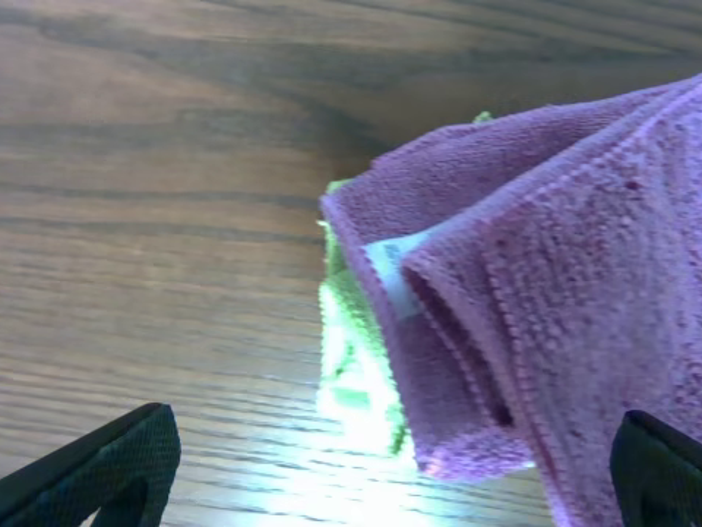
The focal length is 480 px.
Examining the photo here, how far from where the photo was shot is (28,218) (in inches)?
8.37

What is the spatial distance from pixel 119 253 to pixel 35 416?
77mm

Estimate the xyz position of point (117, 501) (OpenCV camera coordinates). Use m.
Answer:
(-0.040, 0.041, 0.085)

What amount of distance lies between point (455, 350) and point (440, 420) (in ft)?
0.060

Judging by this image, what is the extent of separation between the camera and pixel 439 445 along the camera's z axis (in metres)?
0.115

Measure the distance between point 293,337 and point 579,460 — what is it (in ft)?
0.391

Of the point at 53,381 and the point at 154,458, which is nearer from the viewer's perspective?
the point at 154,458

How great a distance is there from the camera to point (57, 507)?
0.221 ft

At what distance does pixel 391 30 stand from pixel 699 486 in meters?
0.183

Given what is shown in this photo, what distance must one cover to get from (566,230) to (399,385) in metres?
0.054

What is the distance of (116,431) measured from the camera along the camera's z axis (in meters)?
0.082

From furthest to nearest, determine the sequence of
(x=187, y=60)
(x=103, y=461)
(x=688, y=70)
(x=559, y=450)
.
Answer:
(x=187, y=60)
(x=688, y=70)
(x=559, y=450)
(x=103, y=461)

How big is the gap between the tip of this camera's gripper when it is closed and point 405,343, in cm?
2.6

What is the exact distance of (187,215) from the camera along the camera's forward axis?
20.2 centimetres

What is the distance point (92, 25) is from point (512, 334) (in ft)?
0.709

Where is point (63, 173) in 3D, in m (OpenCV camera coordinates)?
(-0.121, -0.038, 0.211)

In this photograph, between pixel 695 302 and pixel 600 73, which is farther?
pixel 600 73

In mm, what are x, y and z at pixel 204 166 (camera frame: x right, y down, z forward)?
(-60, -40, 202)

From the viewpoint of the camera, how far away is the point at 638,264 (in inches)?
4.10

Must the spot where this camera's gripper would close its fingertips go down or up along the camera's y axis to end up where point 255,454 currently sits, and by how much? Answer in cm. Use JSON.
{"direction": "down", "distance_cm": 4.3}

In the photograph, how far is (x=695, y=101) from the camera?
11.0cm

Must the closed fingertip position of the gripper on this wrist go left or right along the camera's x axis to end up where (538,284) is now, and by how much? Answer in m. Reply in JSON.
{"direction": "right", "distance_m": 0.035}

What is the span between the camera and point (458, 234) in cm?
10.6

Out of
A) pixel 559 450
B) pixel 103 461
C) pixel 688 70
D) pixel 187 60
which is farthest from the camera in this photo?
pixel 187 60

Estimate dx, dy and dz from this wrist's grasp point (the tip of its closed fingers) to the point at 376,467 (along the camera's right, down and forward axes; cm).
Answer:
(0.3, 4.7, 9.3)

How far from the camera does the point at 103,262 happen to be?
0.680ft

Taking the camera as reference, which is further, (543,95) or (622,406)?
(543,95)
